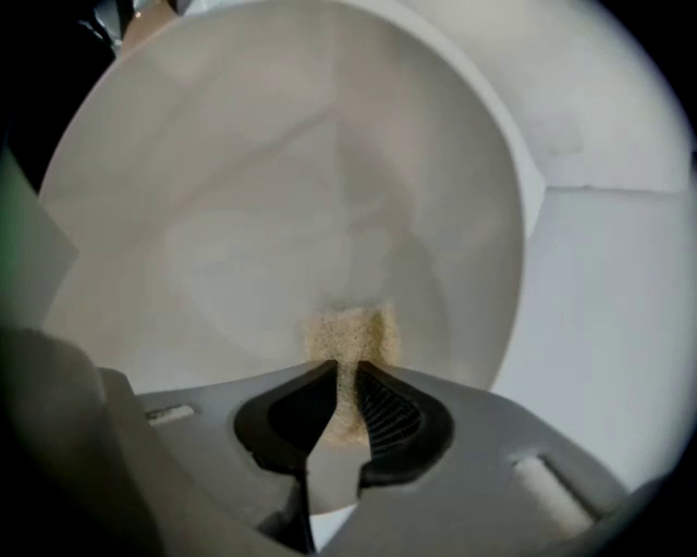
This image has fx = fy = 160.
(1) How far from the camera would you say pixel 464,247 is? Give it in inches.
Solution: Depth: 4.8 in.
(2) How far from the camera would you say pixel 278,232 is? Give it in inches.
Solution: Depth: 4.8 in.
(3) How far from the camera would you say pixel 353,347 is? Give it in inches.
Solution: Depth: 4.6 in.
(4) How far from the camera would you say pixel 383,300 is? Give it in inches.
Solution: Depth: 4.9 in.
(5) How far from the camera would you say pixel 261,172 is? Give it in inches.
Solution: Depth: 4.6 in.
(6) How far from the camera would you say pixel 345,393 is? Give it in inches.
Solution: Depth: 4.2 in.
